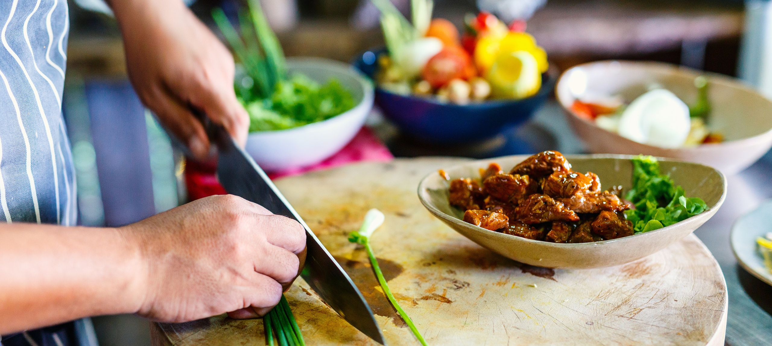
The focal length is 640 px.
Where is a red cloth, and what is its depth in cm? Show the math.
Pixel: (346, 155)
Edge pixels: (186, 184), (385, 146)
Size in pixels = sqrt((385 - 186)^2 + (184 - 146)^2) = 203 px
True size ≈ 22.4 cm
Distance from the camera = focal length * true size / size in pixels = 640 * 22.4 / 203 = 70.6 cm
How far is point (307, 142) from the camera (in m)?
0.65
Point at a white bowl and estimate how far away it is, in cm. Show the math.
Pixel: (318, 132)
Edge pixels: (267, 169), (361, 73)
Size in pixels = sqrt((361 - 267)^2 + (169 - 73)^2) = 134 px
True size ≈ 13.9 cm
Distance from the camera = focal length * true size / size in pixels = 640 * 13.9 / 134 = 66.4 cm
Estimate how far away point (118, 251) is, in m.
0.37
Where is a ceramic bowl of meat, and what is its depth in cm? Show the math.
Pixel: (580, 252)
Edge pixels: (434, 215), (721, 203)
Size in pixels = sqrt((721 - 434)^2 + (215 - 203)^2) = 287 px
True size ≈ 20.2 cm
Distance from the camera = focal length * true size / size in pixels = 640 * 20.2 / 287 = 45.0 cm
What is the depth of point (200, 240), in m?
0.39
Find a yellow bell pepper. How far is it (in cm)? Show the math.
Pixel: (507, 48)
Edge pixels: (475, 49), (543, 49)
Size in pixels = 543 - 475 = 68 px
True size ≈ 8.0 cm
Distance from the camera = focal length * true size / size in pixels = 640 * 8.0 / 68 = 75.3 cm
